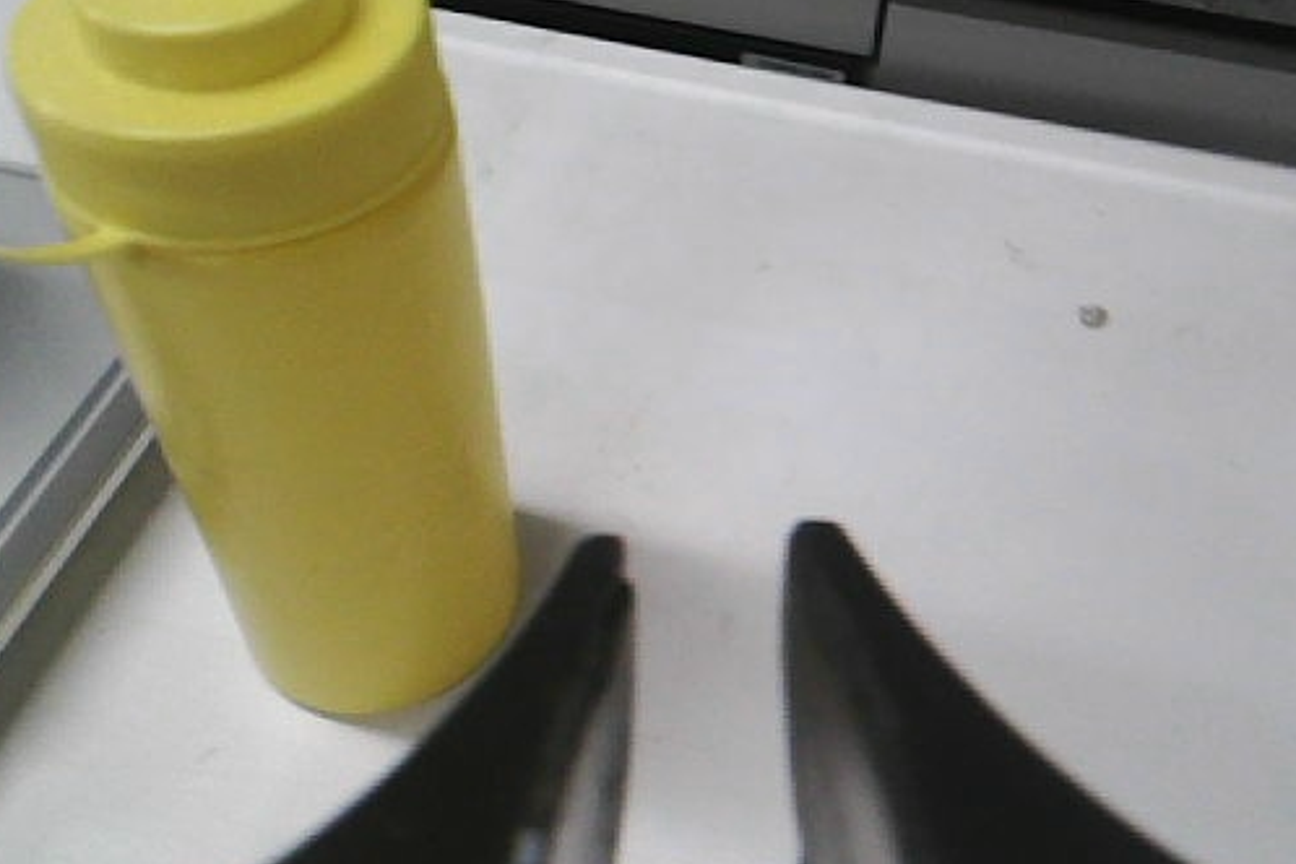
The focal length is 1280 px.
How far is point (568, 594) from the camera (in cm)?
9.8
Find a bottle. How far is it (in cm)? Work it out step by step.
Location: (225, 71)
Edges: (96, 287), (460, 159)
Span in the image = √((460 - 96)² + (287 - 159)²) = 386 px
True span ≈ 5.7 cm
Depth = focal length · true span / span in the image = 1280 · 5.7 / 386 = 18.9 cm
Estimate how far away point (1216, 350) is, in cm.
37.3
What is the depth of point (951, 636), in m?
0.30
